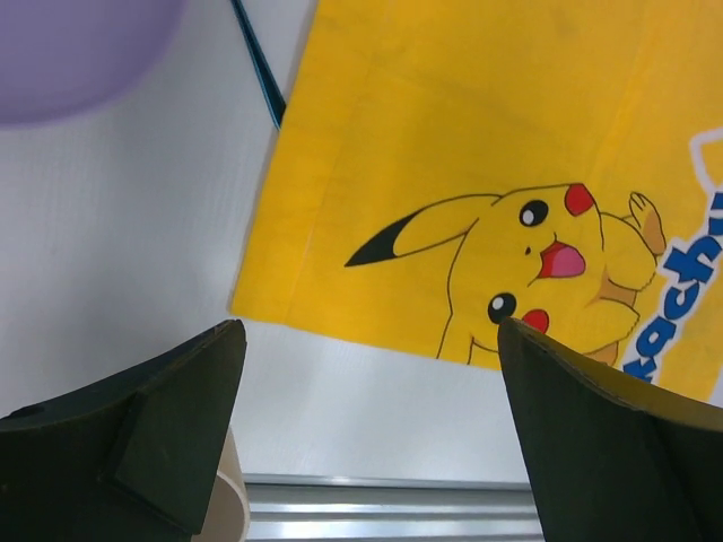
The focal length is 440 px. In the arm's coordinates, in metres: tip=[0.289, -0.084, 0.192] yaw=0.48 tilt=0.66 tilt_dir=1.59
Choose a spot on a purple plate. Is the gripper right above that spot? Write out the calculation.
Purple plate: at (71, 53)
Where the gripper would land: (290, 231)
Offset right in the picture: about -0.117 m
Offset up in the picture: about 0.109 m
Picture right, in the arm's axes = (cos(yaw), sin(yaw)) = (cos(0.48), sin(0.48)) = (0.887, 0.462)
Picture up, in the arm's axes = (-sin(yaw), cos(yaw)) = (-0.462, 0.887)
Move = offset right * picture right + offset up * picture up = -0.117 * (0.887, 0.462) + 0.109 * (-0.462, 0.887) = (-0.154, 0.043) m
Target = tip + move = (0.289, -0.084) + (-0.154, 0.043) = (0.135, -0.041) m
Length of the move = sqrt((-0.154)^2 + 0.043^2) = 0.160 m
Lined up (within 0.02 m)? 0.160 >= 0.02, so no
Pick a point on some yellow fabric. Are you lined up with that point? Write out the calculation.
Yellow fabric: at (571, 106)
Where the gripper would land: (290, 231)
Offset right in the picture: about 0.223 m
Offset up in the picture: about 0.086 m
Picture right, in the arm's axes = (cos(yaw), sin(yaw)) = (cos(0.48), sin(0.48)) = (0.887, 0.462)
Picture up, in the arm's axes = (-sin(yaw), cos(yaw)) = (-0.462, 0.887)
Move = offset right * picture right + offset up * picture up = 0.223 * (0.887, 0.462) + 0.086 * (-0.462, 0.887) = (0.158, 0.179) m
Target = tip + move = (0.289, -0.084) + (0.158, 0.179) = (0.447, 0.095) m
Length of the move = sqrt(0.158^2 + 0.179^2) = 0.239 m
Lined up (within 0.02 m)? 0.239 >= 0.02, so no
